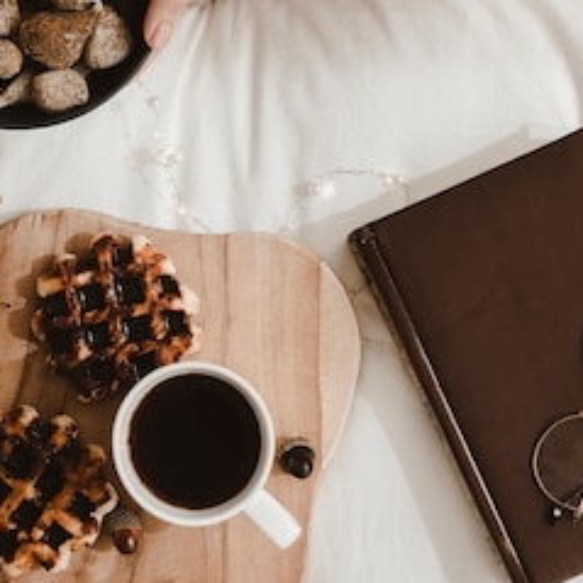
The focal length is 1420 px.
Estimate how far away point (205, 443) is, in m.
0.836
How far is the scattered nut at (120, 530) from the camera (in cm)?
87.5
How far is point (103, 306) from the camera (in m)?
0.885
